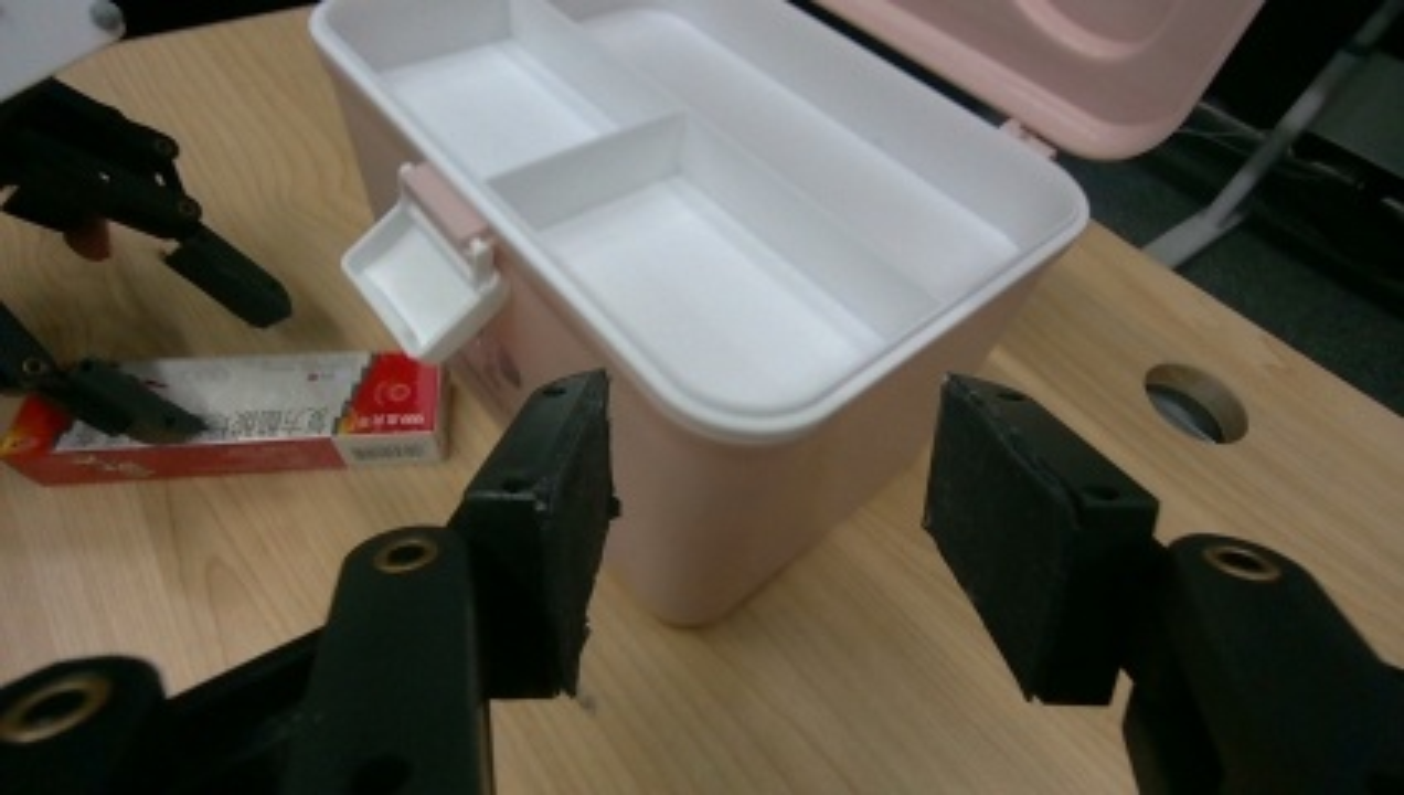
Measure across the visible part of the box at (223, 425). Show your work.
True size ≈ 4.3 cm
Edges: (219, 359), (226, 471)
Size in pixels = sqrt((226 - 219)^2 + (471 - 359)^2) = 112 px
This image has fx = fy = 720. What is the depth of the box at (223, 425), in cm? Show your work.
Distance = focal length * true size / size in pixels = 720 * 4.3 / 112 = 27.6 cm
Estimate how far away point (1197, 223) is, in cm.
145.9
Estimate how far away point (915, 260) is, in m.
0.230
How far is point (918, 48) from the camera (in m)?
0.260
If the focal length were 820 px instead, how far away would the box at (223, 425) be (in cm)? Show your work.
Distance = focal length * true size / size in pixels = 820 * 4.3 / 112 = 31.5 cm
